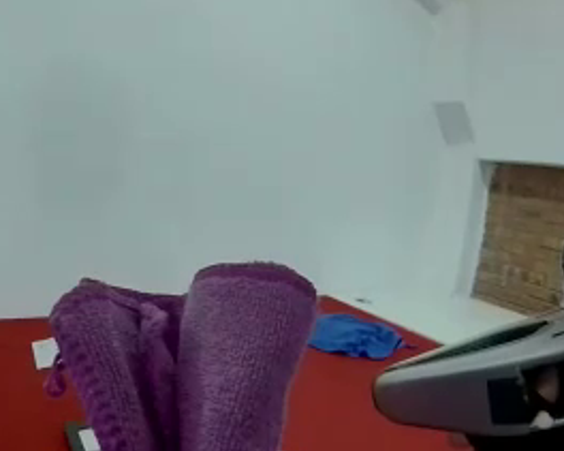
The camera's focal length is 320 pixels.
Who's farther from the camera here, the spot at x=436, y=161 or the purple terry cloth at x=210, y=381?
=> spot at x=436, y=161
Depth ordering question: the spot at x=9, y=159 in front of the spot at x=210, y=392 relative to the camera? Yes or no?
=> no
